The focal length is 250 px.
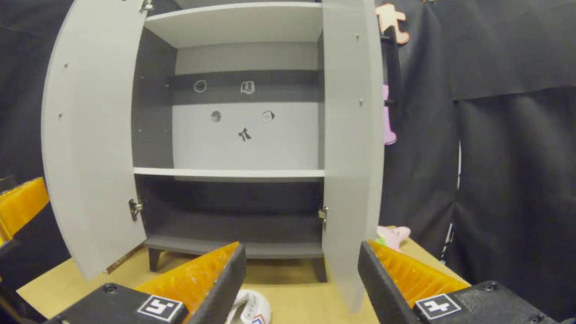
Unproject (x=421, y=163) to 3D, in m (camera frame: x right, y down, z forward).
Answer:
(0.610, 0.011, 0.985)

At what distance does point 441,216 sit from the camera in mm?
1029

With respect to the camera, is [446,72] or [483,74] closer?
[483,74]

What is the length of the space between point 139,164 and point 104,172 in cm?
14.9

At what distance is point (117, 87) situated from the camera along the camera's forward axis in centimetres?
41.8

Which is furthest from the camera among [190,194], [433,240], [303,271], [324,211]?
[433,240]

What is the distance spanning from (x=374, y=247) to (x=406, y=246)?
0.78 metres

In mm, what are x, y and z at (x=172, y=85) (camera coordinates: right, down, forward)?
(-400, -294, 725)

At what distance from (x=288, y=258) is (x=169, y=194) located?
1.488ft

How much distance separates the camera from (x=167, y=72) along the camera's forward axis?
66.9 cm

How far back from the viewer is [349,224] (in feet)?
1.04

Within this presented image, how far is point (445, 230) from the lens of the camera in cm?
104.2

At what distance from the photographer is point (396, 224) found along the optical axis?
1041mm

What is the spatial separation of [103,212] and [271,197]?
0.51 m

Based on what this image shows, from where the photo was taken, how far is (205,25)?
0.55 meters

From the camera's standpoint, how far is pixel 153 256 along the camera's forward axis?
0.55 m

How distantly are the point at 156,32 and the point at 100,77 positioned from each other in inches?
11.82

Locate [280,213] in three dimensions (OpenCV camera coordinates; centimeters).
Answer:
(-2.4, 18.6, 74.8)

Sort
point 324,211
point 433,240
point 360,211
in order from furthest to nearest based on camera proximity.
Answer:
point 433,240
point 324,211
point 360,211

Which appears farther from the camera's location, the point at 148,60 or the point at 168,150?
the point at 168,150

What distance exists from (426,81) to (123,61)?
3.805 feet

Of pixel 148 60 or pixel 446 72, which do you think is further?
pixel 446 72

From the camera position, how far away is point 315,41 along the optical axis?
0.70 meters
